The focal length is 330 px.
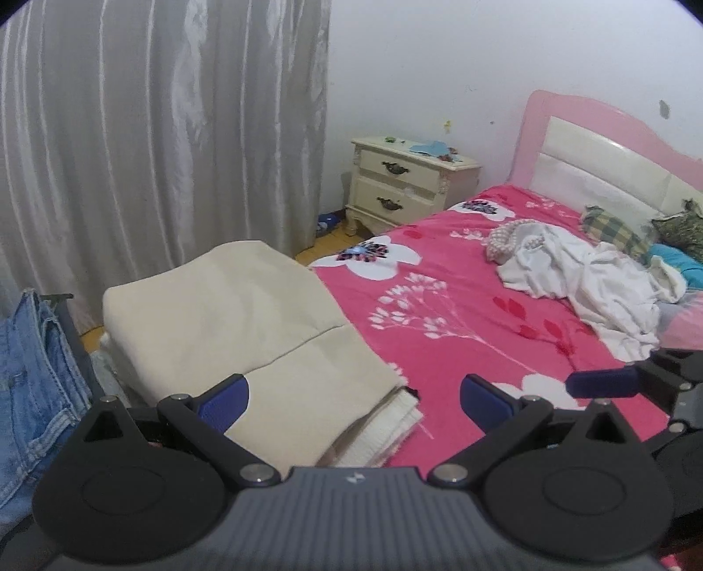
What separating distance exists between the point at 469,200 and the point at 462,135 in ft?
2.527

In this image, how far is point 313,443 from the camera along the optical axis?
0.709 feet

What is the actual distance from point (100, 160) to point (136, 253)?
0.423m

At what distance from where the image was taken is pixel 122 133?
2.767 feet

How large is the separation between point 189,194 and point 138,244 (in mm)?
296

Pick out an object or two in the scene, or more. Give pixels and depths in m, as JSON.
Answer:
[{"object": "bed", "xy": [462, 281], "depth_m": 0.689}, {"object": "ribbed white hem", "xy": [387, 432], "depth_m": 0.331}, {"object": "grey pleated curtain", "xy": [154, 131], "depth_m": 0.950}, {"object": "folded cream garment", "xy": [246, 333], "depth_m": 0.306}, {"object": "pink headboard", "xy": [571, 128], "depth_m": 1.172}]

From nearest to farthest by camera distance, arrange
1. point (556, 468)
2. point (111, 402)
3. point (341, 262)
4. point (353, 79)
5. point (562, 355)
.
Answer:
point (556, 468) → point (111, 402) → point (562, 355) → point (341, 262) → point (353, 79)

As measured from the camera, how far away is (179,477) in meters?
0.053

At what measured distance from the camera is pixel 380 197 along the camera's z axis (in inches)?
67.33

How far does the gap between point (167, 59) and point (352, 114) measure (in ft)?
3.658

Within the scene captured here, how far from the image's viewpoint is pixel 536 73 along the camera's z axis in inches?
46.47

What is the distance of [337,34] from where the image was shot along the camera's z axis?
1.342 metres

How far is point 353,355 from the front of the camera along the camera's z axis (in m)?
0.359

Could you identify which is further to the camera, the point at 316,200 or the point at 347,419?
the point at 316,200

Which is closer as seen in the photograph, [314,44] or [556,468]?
[556,468]

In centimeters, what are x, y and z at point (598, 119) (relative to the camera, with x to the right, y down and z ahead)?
(117.0, -88.0, 106.0)

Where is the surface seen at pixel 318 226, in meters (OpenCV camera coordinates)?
(-0.215, -0.442, 1.882)

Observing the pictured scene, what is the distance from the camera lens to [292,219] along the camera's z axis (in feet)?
5.449
